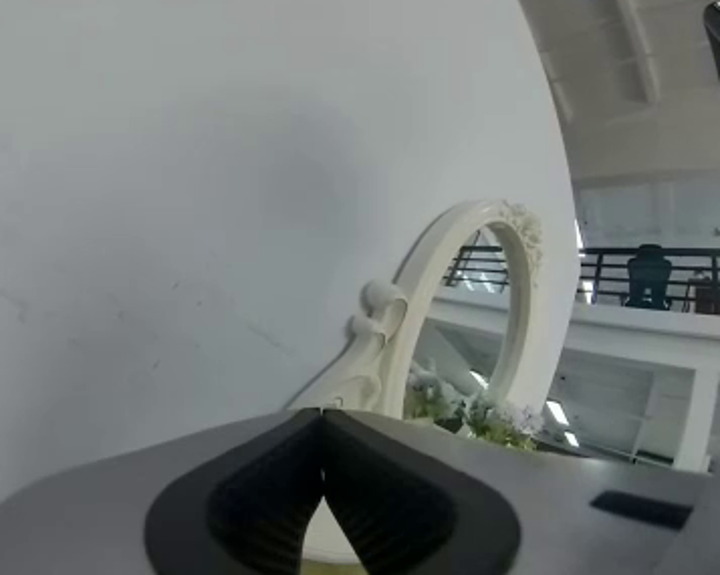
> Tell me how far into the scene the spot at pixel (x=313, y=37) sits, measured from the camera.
The spot at pixel (x=313, y=37) sits about 37.5 centimetres away.
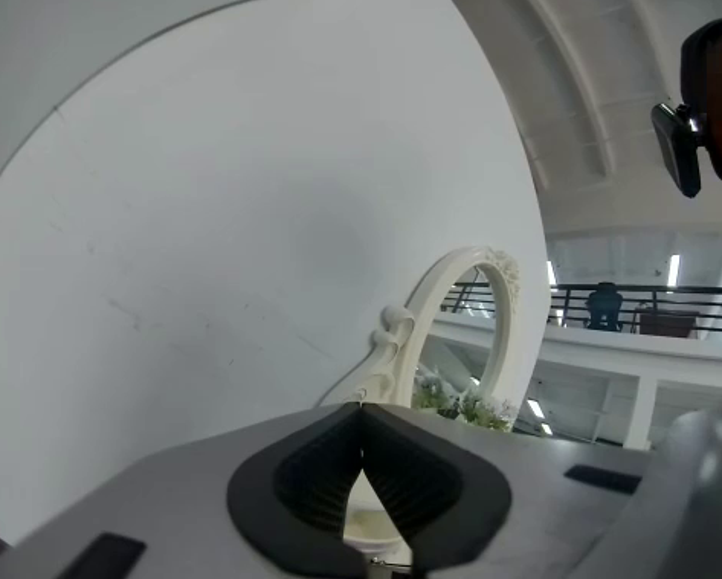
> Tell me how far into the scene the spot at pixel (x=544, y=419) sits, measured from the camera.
The spot at pixel (x=544, y=419) sits about 409.5 centimetres away.
